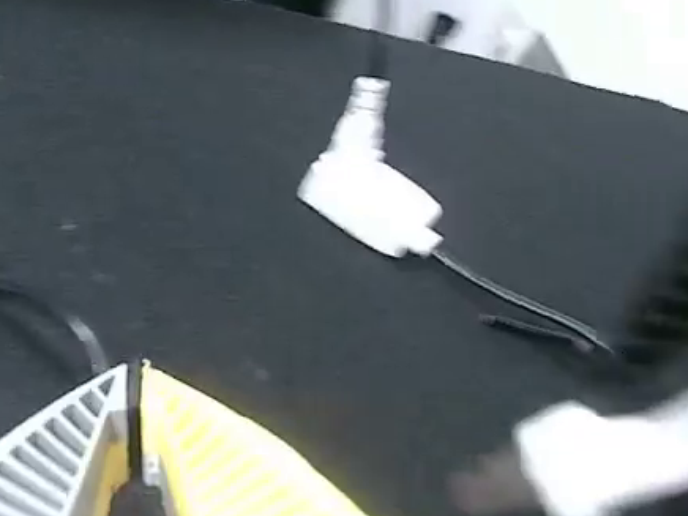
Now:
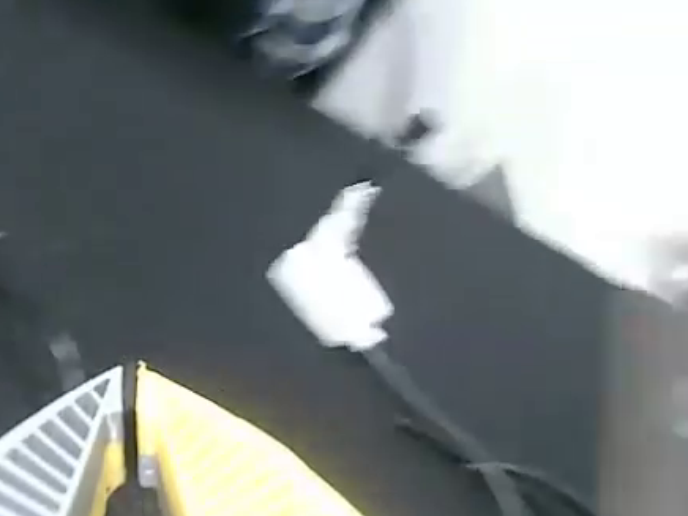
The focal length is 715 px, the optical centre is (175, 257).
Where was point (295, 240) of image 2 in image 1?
[320, 151]
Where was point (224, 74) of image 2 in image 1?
[203, 9]
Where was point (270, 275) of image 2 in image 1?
[302, 194]
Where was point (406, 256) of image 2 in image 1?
[449, 142]
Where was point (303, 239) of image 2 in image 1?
[328, 148]
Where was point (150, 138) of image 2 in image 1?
[137, 92]
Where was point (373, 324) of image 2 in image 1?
[427, 225]
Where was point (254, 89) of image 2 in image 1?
[239, 15]
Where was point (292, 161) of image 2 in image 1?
[298, 77]
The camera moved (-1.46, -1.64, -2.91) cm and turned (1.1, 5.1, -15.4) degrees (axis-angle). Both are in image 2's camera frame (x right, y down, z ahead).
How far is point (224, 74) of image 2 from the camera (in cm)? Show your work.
Same point in image 1: (203, 9)
Lens distortion: small
Without the rotation = (203, 9) rotated by (-1.1, -5.1, 15.4) degrees = (203, 33)
Shift in y = 33 - 74 = -41 px
Pixels from centre = 33 - 257 = -224 px
Depth = (focal length * move down - pixels from centre * move ahead) / shift = (715 * (-1.64) - (-224) * (-2.91)) / (-41) = (-1172.6 - 651.84) / (-41) = -1824.44 / (-41) = 44.5 cm
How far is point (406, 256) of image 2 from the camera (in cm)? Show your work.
Same point in image 1: (449, 142)
Lens distortion: small
Without the rotation = (449, 142) rotated by (-1.1, -5.1, 15.4) degrees = (396, 225)
Shift in y = 225 - 256 = -31 px
Pixels from centre = 225 - 257 = -32 px
Depth = (focal length * move down - pixels from centre * move ahead) / shift = (715 * (-1.64) - (-32) * (-2.91)) / (-31) = (-1172.6 - 93.12) / (-31) = -1265.72 / (-31) = 40.8 cm
